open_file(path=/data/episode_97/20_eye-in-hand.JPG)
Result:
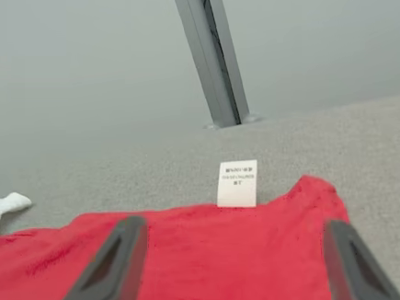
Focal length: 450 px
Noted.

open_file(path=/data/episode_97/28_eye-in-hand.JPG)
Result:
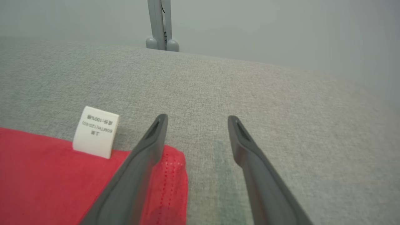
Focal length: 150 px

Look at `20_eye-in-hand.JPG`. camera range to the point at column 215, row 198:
31.9 cm
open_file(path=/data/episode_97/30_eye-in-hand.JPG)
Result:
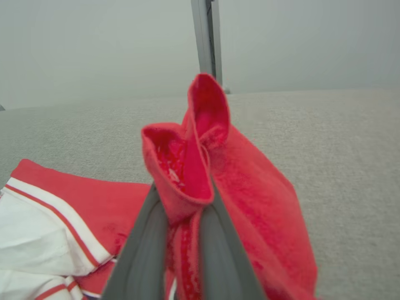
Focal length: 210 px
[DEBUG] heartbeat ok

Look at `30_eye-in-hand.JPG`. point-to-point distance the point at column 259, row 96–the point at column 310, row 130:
12.1 cm
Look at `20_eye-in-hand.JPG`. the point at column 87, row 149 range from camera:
82.6 cm
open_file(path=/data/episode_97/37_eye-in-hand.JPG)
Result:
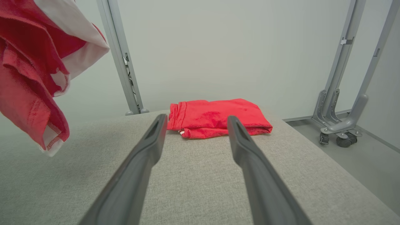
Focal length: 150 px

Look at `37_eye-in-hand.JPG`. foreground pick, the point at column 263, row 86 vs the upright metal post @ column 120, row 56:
The upright metal post @ column 120, row 56
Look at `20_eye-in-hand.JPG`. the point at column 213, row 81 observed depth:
72.7 cm
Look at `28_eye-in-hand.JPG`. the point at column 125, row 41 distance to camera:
50.7 cm
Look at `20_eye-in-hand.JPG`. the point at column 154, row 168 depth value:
39.8 cm
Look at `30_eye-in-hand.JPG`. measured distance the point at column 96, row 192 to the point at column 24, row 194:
8.0 cm
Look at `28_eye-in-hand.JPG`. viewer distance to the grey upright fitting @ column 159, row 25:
46.5 cm
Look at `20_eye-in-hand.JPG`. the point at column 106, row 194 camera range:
37.5 cm
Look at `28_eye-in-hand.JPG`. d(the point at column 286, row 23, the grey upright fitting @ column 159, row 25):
36.6 cm
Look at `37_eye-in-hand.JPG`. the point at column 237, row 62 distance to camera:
69.2 cm
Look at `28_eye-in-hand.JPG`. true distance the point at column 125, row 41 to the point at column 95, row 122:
50.9 cm
